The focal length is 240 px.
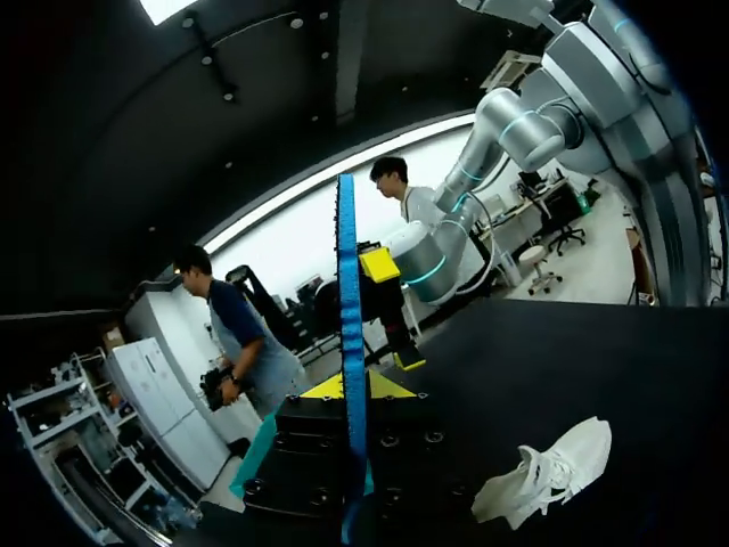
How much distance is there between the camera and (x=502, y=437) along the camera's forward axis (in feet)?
0.992

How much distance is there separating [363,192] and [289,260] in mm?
1398

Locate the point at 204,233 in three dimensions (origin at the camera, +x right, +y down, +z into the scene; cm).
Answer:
(-214.8, -63.3, 272.6)

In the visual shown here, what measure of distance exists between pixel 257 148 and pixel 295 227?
124.0 centimetres

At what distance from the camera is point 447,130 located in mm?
3351

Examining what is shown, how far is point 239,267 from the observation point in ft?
7.221

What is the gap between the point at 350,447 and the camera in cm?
7.0

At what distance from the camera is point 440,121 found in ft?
9.912

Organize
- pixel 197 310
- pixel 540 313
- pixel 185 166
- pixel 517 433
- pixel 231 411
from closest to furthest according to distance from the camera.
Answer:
pixel 517 433 < pixel 540 313 < pixel 185 166 < pixel 231 411 < pixel 197 310

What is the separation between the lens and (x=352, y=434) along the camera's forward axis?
0.071 meters

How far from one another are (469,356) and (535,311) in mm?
253

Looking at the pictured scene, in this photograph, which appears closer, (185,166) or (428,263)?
(428,263)

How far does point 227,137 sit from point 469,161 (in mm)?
2803

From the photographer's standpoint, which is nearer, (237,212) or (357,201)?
(237,212)

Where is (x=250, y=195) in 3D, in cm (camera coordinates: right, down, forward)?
(-148.6, -111.2, 280.3)

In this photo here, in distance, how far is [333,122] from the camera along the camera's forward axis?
8.954ft

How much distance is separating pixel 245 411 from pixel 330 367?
1296mm

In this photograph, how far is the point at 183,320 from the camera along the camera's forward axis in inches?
114.97

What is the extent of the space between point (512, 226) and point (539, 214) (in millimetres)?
797

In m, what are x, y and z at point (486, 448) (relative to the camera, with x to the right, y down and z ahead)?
(0.217, 0.294, 0.301)

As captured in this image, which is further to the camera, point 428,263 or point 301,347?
point 301,347

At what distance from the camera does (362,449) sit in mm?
69

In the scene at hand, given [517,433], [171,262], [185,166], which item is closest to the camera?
[517,433]
